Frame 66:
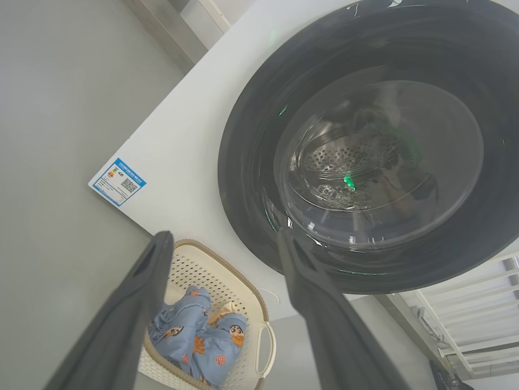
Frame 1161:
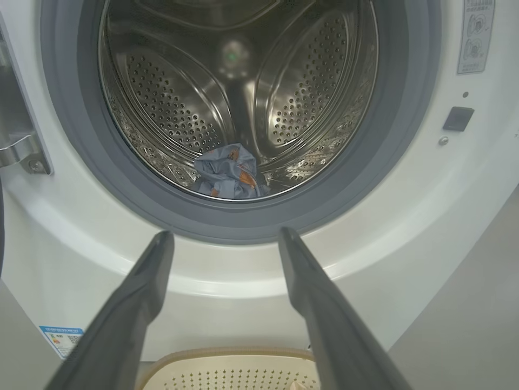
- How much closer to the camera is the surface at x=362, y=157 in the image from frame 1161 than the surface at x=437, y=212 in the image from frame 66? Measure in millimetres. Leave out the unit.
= 192
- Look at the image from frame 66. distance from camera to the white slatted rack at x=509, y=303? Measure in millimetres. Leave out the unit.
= 1715
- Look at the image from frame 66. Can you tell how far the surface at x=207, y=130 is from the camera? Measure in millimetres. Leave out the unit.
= 400
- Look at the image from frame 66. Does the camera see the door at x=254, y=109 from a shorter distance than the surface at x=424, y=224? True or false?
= true
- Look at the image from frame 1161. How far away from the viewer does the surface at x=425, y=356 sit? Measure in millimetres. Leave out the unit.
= 545
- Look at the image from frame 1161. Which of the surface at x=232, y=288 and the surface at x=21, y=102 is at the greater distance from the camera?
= surface at x=232, y=288
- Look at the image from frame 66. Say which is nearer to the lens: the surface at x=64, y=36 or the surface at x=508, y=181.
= surface at x=508, y=181
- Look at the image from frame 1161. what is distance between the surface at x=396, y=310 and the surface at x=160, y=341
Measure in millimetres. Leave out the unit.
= 352
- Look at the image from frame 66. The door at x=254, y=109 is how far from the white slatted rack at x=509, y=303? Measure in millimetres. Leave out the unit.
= 2181
